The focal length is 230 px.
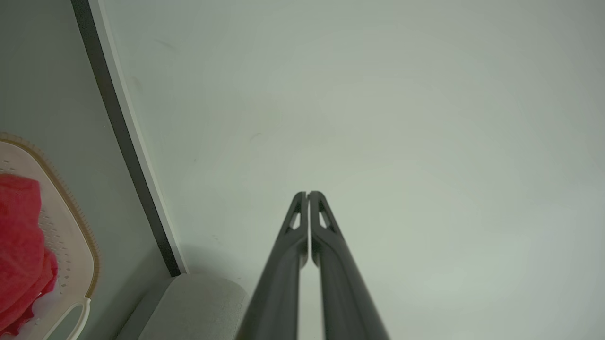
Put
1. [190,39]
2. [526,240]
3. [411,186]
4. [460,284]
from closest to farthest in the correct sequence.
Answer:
[190,39]
[411,186]
[526,240]
[460,284]

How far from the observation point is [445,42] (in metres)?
0.492

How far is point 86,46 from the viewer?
0.495m

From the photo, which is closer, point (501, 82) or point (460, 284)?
point (501, 82)

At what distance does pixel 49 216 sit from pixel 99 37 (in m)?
0.403

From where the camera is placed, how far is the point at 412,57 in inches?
20.03

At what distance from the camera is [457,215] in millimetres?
709

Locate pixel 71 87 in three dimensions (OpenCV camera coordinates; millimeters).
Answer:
(-502, -200, 472)

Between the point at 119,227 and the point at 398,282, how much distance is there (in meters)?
0.931

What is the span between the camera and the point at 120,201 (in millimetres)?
617

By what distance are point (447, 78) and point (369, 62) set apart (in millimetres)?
187

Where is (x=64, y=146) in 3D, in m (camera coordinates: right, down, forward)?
(-0.504, -0.069, 0.463)

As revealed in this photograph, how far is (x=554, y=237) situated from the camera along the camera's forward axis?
2.430 feet

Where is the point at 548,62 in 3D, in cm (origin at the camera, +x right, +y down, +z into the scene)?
(56.8, -27.2, 50.1)

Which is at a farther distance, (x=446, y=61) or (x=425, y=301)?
(x=425, y=301)

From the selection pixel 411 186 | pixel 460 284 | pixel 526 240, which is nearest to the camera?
pixel 411 186

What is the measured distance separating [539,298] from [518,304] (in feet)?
0.272

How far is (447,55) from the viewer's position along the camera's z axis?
0.505 meters

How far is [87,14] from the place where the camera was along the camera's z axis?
46.3 cm

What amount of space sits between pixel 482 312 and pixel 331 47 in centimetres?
117.3

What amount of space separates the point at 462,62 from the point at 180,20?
0.627 metres

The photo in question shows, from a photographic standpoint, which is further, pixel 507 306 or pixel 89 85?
pixel 507 306

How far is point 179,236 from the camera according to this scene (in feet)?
2.528
